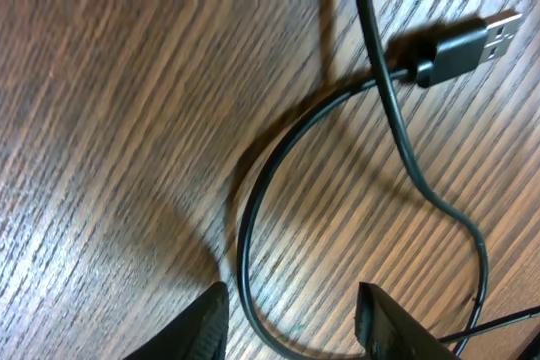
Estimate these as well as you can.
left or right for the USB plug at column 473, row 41 Right
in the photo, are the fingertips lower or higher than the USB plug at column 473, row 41 Lower
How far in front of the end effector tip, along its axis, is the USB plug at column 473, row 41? Approx. 22 mm
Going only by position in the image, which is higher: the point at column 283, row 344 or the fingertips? The fingertips
